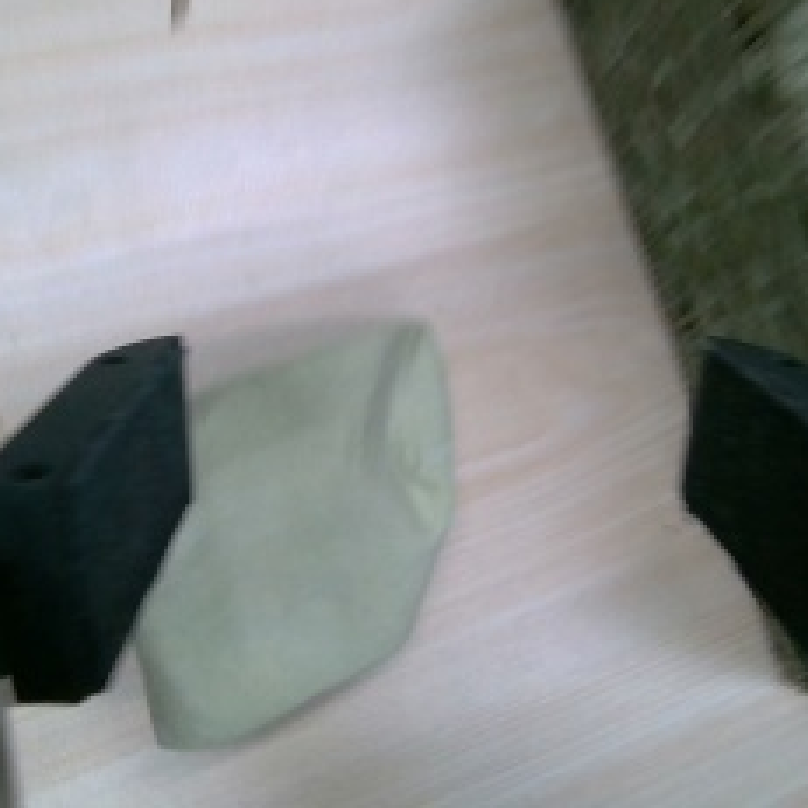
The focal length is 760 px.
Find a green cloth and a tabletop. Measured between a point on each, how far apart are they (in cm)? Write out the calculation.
Green cloth: pixel (306, 508), depth: about 20.5 cm
Tabletop: pixel (229, 162), depth: about 21.3 cm
Offset across the image: about 9.9 cm
Depth offset = 21.3 - 20.5 = 0.8 cm
Distance = sqrt(offset across the image^2 + depth offset^2) = sqrt(9.9^2 + 0.8^2) = 9.9 cm
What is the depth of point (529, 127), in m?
0.23
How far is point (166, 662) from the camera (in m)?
0.19
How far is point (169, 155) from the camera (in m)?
0.21
